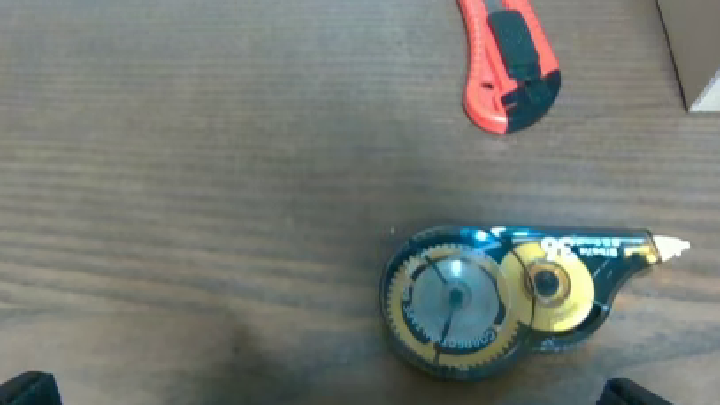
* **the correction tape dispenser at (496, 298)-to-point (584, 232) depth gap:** 3 centimetres
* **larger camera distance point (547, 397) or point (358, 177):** Point (358, 177)
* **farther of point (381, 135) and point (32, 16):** Point (32, 16)
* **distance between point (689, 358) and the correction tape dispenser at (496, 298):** 7 centimetres
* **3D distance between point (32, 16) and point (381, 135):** 22 centimetres
